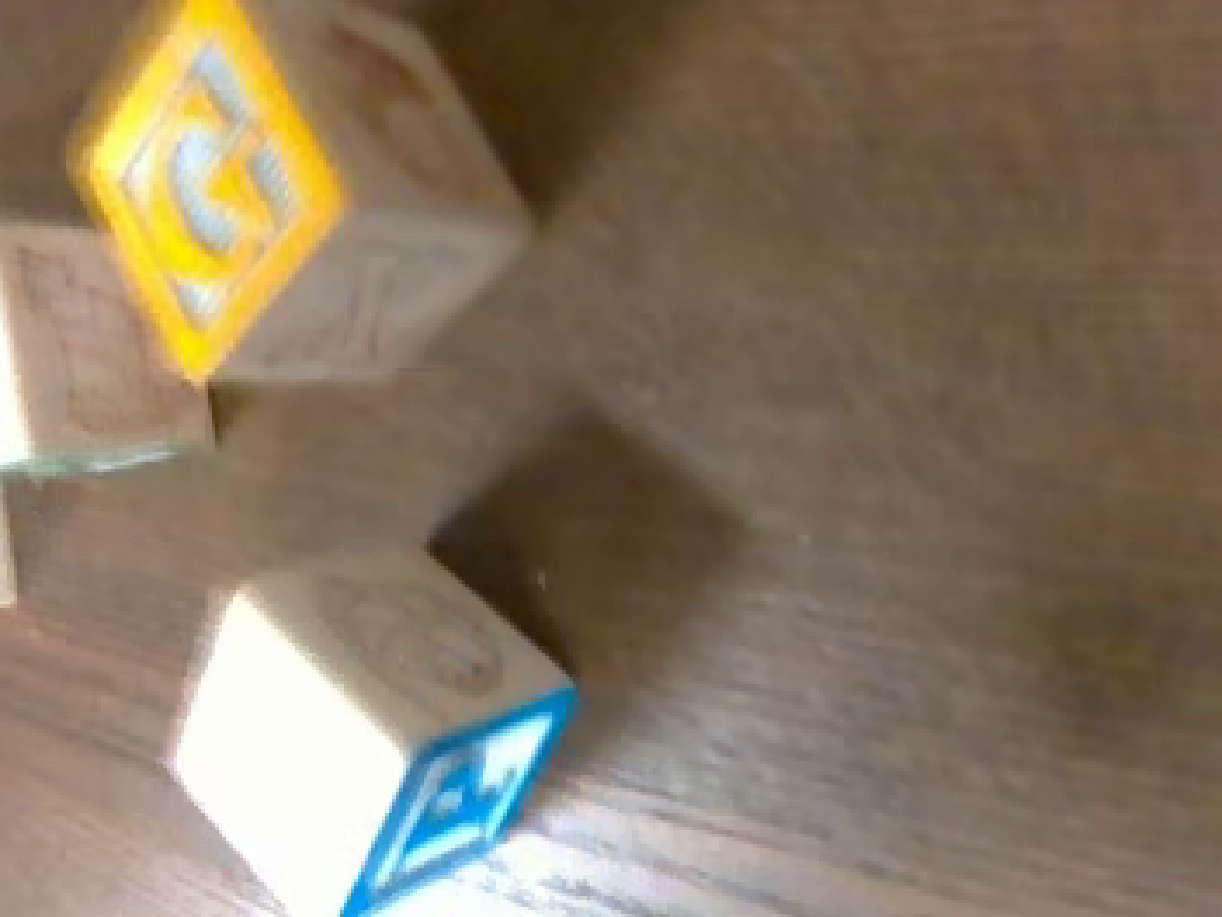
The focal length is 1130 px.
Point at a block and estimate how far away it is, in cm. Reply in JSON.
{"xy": [380, 706], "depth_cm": 11.9}
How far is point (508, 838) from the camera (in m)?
0.150
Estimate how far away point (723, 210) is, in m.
0.119
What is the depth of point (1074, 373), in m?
0.103
